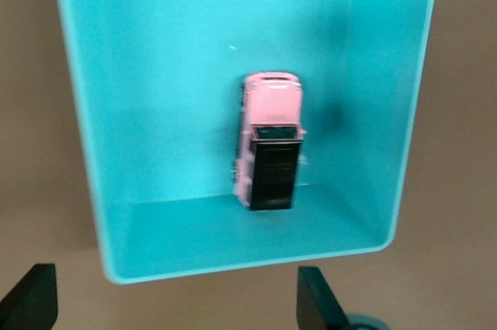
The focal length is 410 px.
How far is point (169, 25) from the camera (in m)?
0.354
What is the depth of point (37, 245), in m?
0.422
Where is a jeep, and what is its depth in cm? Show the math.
Position in the image: (269, 141)
Endpoints: (263, 210), (278, 72)
Span in pixels = √((278 - 263)² + (210 - 72)²) = 139 px
True span ≈ 13.0 cm
Depth = focal length · true span / span in pixels = 410 · 13.0 / 139 = 38.3 cm
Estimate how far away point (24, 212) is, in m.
0.405
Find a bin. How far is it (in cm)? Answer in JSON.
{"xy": [163, 104], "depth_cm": 38.2}
